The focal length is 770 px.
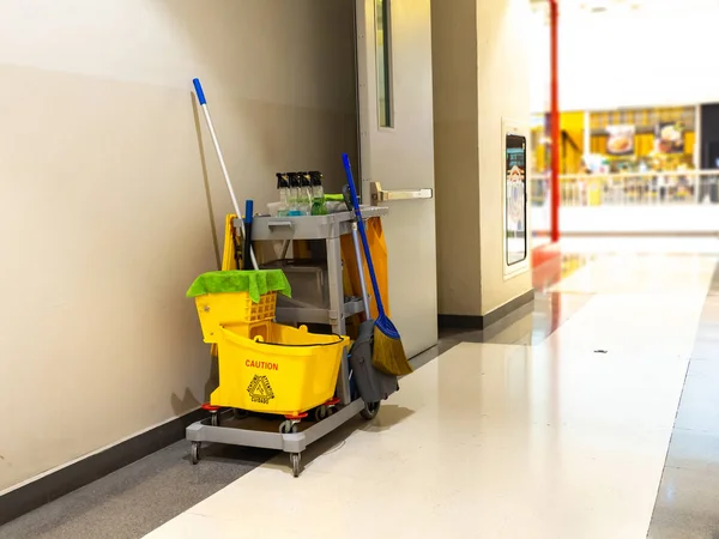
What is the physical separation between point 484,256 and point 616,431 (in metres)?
2.54

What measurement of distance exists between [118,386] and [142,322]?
268mm

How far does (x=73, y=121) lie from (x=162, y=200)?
0.53 metres

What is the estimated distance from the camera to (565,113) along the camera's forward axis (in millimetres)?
14320

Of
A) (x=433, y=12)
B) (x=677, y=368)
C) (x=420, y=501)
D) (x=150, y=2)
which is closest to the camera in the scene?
(x=420, y=501)

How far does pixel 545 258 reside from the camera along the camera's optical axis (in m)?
9.82

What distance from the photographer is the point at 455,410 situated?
3576 millimetres

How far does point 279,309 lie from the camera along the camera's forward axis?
10.9ft

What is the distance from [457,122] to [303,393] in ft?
10.3

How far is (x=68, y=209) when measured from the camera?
273 centimetres

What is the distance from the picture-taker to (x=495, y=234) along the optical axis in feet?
19.2

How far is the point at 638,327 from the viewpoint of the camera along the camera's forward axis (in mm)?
5344

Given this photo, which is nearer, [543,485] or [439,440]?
[543,485]

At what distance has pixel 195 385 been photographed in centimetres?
340

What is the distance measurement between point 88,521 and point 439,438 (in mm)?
1398

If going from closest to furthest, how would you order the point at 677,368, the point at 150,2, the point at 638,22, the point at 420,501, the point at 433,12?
the point at 420,501 < the point at 150,2 < the point at 677,368 < the point at 433,12 < the point at 638,22

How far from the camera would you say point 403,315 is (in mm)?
4512

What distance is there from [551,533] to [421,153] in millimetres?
2804

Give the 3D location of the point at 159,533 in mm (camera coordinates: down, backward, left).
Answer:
(814, -2377, 615)

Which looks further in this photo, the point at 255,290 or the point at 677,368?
the point at 677,368

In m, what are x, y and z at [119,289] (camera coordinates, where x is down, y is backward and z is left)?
(0.08, -2.96, 0.92)

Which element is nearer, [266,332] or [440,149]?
[266,332]

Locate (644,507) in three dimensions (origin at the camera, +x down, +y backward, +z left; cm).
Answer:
(76, -246, -91)
